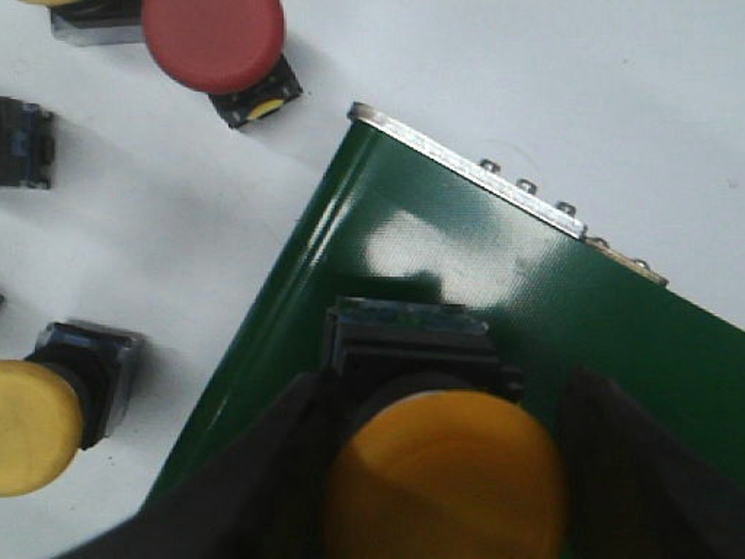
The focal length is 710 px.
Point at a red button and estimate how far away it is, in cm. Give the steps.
Pixel: (211, 10)
Endpoints: (143, 24), (284, 24)
Apparent size = 284 - 143 = 141 px
Real size ≈ 3.8 cm
Distance = focal length × real size / apparent size = 710 × 3.8 / 141 = 19.1 cm
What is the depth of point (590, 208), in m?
0.294
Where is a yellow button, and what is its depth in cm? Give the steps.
Pixel: (34, 422)
Endpoints: (33, 364), (33, 489)
Apparent size = 489 - 364 = 125 px
Real size ≈ 3.4 cm
Distance = focal length × real size / apparent size = 710 × 3.4 / 125 = 19.3 cm
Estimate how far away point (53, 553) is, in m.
0.269
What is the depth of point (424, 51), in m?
0.281
